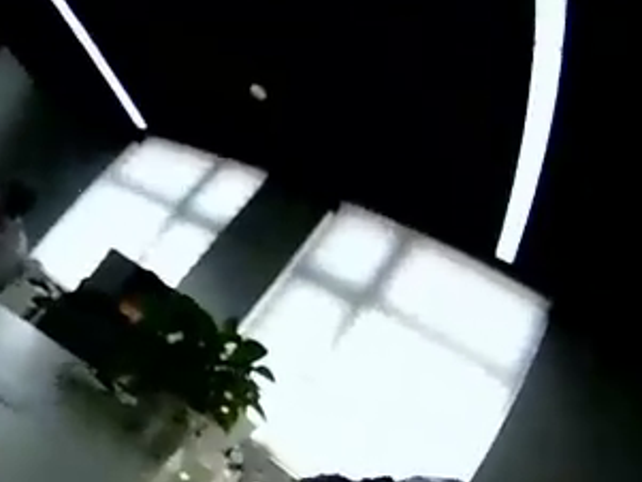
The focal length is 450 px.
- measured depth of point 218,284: 313 cm
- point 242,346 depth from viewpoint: 104 cm
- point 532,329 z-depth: 268 cm
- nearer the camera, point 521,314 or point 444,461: point 444,461
